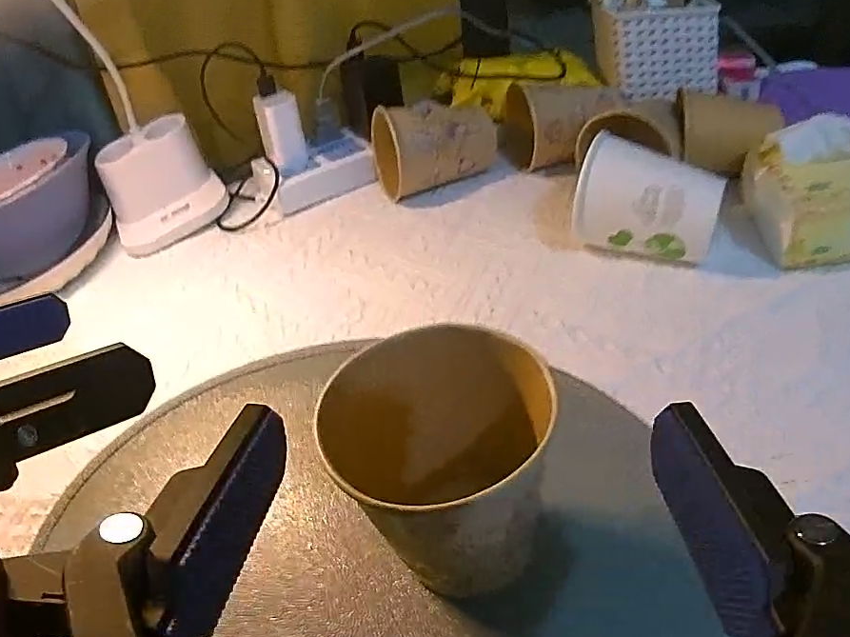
Does the white cup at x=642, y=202 have a width above 0.18 m? Return a boolean.
false
Where is the white cup relative to the power strip in the image, left or right?
right
Should the white basket at x=653, y=51 go down or up in the frame in order to reach the white cup?
down
in this photo, which way does the power strip have to slide to end up at the white basket at x=653, y=51: right or left?
right
In the camera view, which way is the desk lamp from the power strip: left or right?
left
On the screen, to get to the desk lamp, which vertical direction does the white basket at x=653, y=51 need to take?
down
Direction in the image for moving the white basket at x=653, y=51 to the power strip? Answer up or down.
down
